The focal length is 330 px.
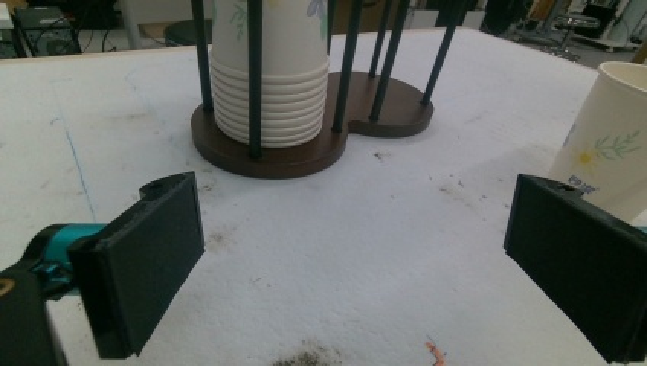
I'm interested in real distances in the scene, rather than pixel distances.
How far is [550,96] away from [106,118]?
0.445 metres

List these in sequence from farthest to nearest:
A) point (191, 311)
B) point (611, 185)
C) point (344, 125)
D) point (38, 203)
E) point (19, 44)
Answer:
point (19, 44)
point (344, 125)
point (611, 185)
point (38, 203)
point (191, 311)

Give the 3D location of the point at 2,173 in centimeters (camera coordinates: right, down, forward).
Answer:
(-16.9, -0.5, 17.3)

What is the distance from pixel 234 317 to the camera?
0.128m

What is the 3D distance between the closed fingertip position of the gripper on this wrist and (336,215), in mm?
68

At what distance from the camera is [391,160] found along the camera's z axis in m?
0.230

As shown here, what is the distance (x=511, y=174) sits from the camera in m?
0.238

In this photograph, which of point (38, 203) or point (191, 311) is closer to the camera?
point (191, 311)

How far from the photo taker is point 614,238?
0.211 feet

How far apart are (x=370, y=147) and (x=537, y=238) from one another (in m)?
0.163

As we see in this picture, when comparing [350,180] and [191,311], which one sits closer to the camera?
[191,311]

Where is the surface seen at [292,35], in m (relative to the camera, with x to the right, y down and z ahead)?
(-0.016, -0.075, 0.168)

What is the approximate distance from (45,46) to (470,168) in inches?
61.25

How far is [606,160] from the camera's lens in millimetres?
181

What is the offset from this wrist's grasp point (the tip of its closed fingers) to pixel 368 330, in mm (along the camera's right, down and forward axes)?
(8, 51, 18)

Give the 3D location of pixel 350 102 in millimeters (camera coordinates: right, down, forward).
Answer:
(21, -65, 270)

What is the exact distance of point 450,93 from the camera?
1.144 ft

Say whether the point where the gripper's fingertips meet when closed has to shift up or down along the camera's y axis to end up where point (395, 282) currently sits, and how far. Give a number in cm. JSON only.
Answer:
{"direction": "down", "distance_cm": 3.8}

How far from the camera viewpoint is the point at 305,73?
183mm

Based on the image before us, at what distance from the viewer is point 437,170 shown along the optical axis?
9.04 inches

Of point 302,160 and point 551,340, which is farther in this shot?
point 302,160

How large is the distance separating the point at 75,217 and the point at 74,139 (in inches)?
2.94

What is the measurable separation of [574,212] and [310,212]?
12.4 cm

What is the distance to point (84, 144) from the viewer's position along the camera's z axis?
20.2cm

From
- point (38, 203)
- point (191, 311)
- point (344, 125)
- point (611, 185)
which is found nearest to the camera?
point (191, 311)

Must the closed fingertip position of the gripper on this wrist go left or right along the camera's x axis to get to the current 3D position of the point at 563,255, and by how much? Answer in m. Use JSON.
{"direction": "right", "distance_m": 0.046}

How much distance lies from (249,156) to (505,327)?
154mm
